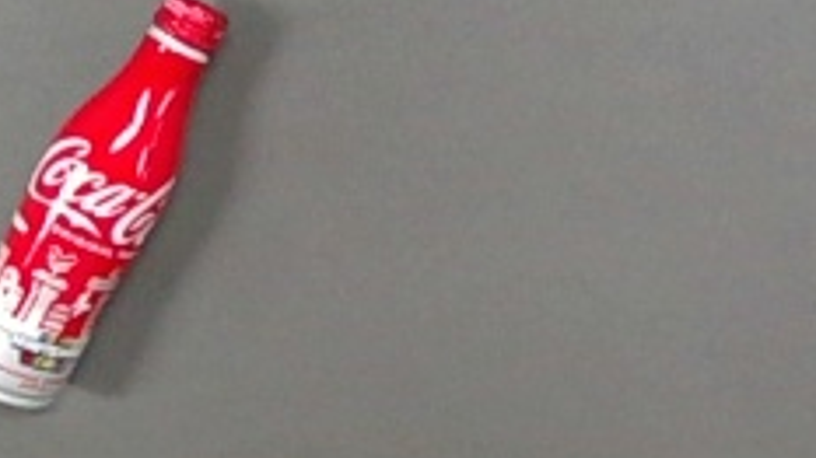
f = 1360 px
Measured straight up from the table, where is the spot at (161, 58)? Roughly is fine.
30 millimetres.
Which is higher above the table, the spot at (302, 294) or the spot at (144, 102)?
The spot at (144, 102).
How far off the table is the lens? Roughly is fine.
603 millimetres.
